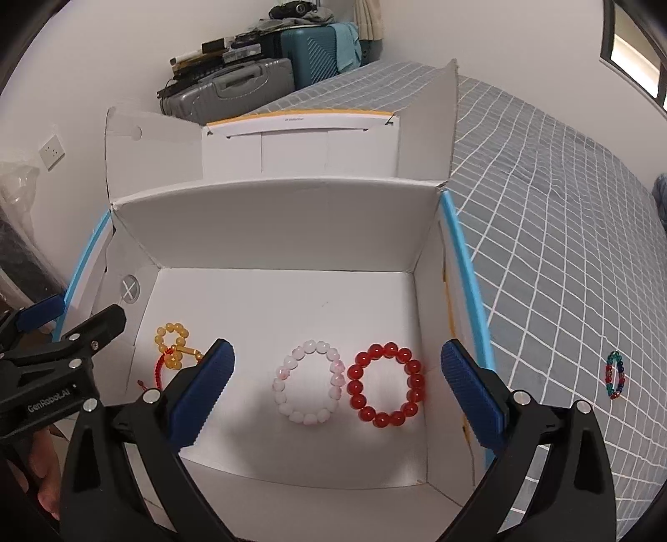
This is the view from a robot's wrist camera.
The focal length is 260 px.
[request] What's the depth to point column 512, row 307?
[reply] Approx. 25.0 cm.
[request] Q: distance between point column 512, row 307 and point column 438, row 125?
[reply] Approx. 21.5 cm.
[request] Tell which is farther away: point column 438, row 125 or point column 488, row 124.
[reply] Point column 488, row 124.
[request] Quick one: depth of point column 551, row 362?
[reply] Approx. 20.5 cm.
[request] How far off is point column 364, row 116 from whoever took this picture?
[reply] Approx. 35.8 cm.
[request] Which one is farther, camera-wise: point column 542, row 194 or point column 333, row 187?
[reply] Point column 542, row 194.
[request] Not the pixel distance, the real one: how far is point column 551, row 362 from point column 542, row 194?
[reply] Approx. 38.2 cm.
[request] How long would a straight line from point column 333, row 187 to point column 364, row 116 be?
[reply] Approx. 25.5 cm.
